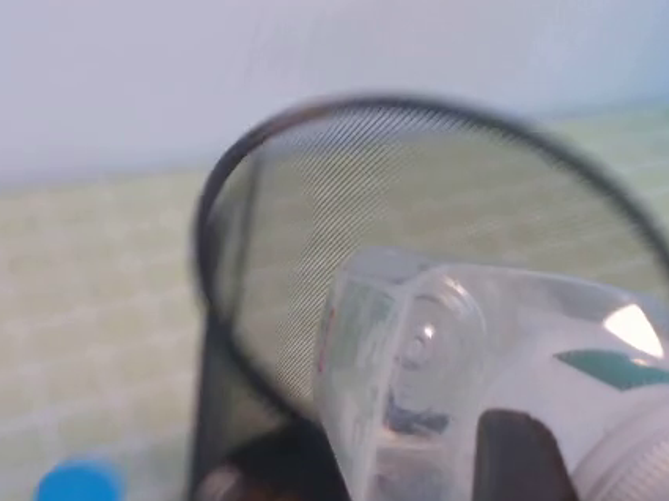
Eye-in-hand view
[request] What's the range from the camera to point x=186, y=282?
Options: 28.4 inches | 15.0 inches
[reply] 28.4 inches
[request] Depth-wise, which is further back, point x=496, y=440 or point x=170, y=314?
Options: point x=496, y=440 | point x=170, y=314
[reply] point x=170, y=314
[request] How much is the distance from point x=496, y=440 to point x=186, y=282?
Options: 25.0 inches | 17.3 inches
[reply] 25.0 inches
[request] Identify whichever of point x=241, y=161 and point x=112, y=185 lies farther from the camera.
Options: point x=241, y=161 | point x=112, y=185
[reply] point x=112, y=185
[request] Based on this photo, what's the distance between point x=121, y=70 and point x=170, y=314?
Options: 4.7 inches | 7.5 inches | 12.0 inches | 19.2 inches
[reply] 7.5 inches
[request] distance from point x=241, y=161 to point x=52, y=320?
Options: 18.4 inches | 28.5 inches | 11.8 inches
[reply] 11.8 inches
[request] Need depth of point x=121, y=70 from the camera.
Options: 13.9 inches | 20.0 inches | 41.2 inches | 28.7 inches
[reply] 28.7 inches
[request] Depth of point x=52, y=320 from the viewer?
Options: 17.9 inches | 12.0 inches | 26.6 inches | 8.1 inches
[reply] 26.6 inches
